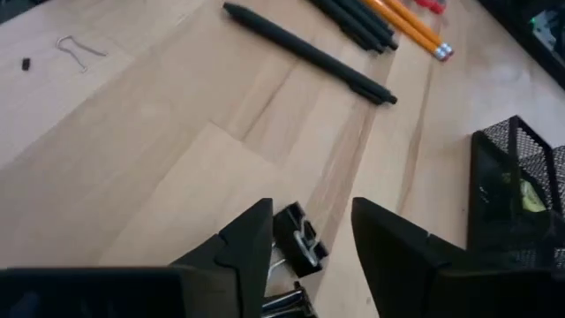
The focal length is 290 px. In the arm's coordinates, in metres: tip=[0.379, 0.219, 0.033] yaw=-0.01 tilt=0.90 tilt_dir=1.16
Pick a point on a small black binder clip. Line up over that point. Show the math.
Small black binder clip: at (298, 238)
Where the gripper would land: (268, 229)
Error right in the picture ≈ 0.013 m
Error up in the picture ≈ -0.005 m
Picture right, in the arm's axes = (cos(yaw), sin(yaw)) = (cos(-0.01), sin(-0.01)) = (1.000, -0.010)
Picture up, in the arm's axes = (-sin(yaw), cos(yaw)) = (0.010, 1.000)
Move = error right × picture right + error up × picture up = 0.013 × (1.000, -0.010) + (-0.005) × (0.010, 1.000) = (0.013, -0.005) m
Goal = tip + move = (0.379, 0.219) + (0.013, -0.005) = (0.392, 0.214) m
Length of the move = √(0.013² + (-0.005)²) = 0.014 m
Already lined up (within 0.02 m)? 0.014 < 0.02, so yes
